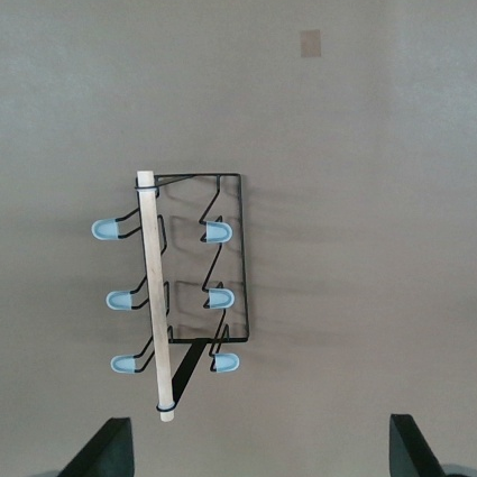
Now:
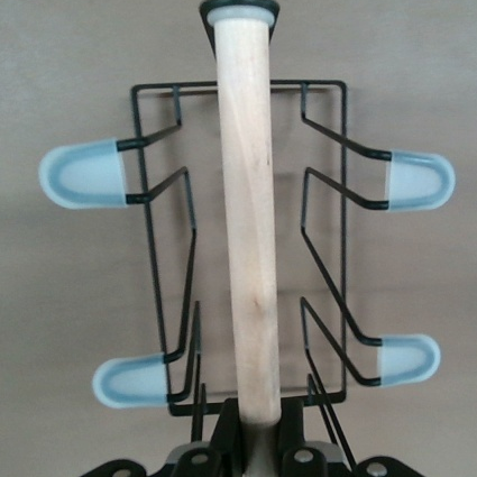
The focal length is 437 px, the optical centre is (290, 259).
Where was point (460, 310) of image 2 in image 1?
[307, 304]
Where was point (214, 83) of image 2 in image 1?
[174, 171]
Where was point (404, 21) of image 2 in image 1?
[273, 147]
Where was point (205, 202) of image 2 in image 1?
[166, 230]
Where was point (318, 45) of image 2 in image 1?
[228, 156]
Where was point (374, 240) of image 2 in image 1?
[256, 259]
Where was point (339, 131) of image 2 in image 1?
[238, 200]
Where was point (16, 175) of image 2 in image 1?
[69, 208]
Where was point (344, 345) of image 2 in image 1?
[239, 317]
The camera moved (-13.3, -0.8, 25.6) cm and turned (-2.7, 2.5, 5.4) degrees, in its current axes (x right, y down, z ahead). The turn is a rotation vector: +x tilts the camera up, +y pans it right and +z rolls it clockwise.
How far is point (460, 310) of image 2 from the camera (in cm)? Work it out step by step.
Match in image 1: (307, 304)
Lens distortion: small
With the camera's turn undone = (307, 304) rotated by (2.7, -2.5, -5.4) degrees = (291, 282)
Shift in x = 291 − 460 = -169 px
Pixels from centre = 291 − 290 = 1 px
Depth = (focal length × move right − pixels from centre × move ahead) ÷ shift = (437 × (-13.3) − 1 × 25.6) ÷ (-169) = (-5812.1 − 25.6) ÷ (-169) = -5837.7 ÷ (-169) = 34.5 cm
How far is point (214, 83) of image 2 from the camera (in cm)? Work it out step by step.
Match in image 1: (174, 171)
Lens distortion: small
With the camera's turn undone = (174, 171) rotated by (2.7, -2.5, -5.4) degrees = (143, 161)
Shift in y = 161 − 83 = 78 px
Pixels from centre = 161 − 259 = -98 px
Depth = (focal length × move down − pixels from centre × move ahead) ÷ shift = (437 × (-0.8) − (-98) × 25.6) ÷ 78 = (-349.6 − (-2508.8)) ÷ 78 = 2159.2 ÷ 78 = 27.7 cm
